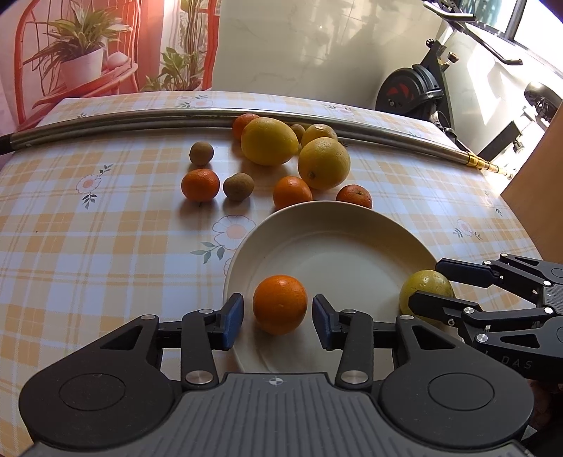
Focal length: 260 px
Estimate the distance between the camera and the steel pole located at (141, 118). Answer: 28.6 cm
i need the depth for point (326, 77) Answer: 127.8 cm
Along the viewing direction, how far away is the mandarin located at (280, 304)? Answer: 14.6 cm
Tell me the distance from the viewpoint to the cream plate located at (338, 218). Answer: 23.6 cm
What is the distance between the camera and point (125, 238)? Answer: 20.1 cm
